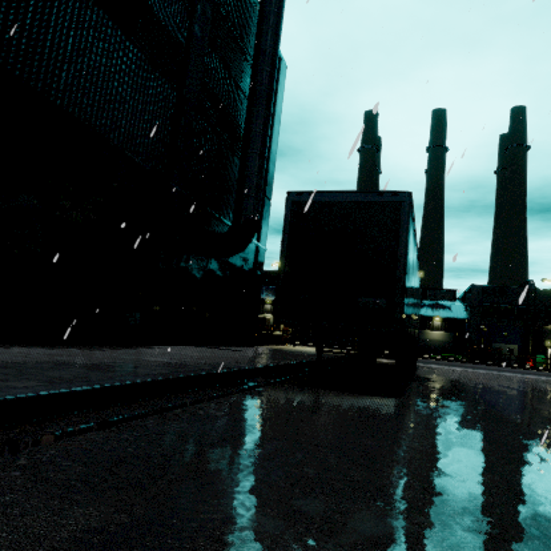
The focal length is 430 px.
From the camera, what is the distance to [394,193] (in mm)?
8463

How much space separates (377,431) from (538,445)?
190cm

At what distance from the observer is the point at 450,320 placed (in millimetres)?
62188

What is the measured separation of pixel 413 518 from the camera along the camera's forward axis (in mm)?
2357

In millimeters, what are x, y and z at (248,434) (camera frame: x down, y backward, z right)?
(1510, -4040, -238)

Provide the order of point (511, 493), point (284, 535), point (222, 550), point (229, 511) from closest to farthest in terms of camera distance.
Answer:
point (222, 550)
point (284, 535)
point (229, 511)
point (511, 493)

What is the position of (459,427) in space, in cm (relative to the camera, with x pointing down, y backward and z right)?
(199, -532, 241)

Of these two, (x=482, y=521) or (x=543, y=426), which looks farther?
(x=543, y=426)

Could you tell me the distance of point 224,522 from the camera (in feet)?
7.06

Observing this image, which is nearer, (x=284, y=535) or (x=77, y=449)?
(x=284, y=535)

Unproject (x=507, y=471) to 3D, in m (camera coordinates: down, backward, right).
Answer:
(1.68, -3.46, 1.99)

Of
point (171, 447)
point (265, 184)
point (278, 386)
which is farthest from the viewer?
point (265, 184)

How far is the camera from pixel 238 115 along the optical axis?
18196mm

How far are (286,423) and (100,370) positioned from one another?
2.66 m

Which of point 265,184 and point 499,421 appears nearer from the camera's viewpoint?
point 499,421

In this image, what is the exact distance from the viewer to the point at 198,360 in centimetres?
919

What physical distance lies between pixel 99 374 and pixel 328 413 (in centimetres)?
290

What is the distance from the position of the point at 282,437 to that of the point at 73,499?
6.90 ft

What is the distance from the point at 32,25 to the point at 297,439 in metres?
9.50

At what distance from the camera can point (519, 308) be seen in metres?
53.2

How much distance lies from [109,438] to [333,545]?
7.29 feet

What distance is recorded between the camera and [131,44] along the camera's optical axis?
11.6 metres

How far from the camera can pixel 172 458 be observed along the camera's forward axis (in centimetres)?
313
